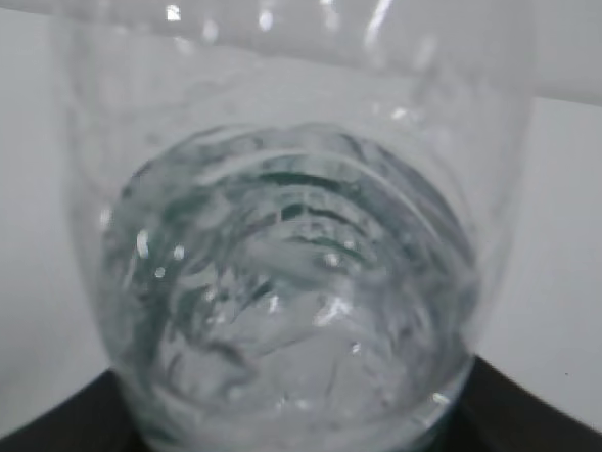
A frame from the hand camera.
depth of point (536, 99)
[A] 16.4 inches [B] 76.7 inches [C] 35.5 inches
[A] 16.4 inches
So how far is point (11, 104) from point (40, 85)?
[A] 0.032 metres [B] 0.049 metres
[A] 0.032 metres
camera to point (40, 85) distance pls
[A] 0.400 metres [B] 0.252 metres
[A] 0.400 metres
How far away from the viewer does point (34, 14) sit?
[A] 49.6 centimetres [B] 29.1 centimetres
[A] 49.6 centimetres
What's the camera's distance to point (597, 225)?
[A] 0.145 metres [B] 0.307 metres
[B] 0.307 metres
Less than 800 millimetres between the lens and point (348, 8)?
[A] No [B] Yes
[B] Yes
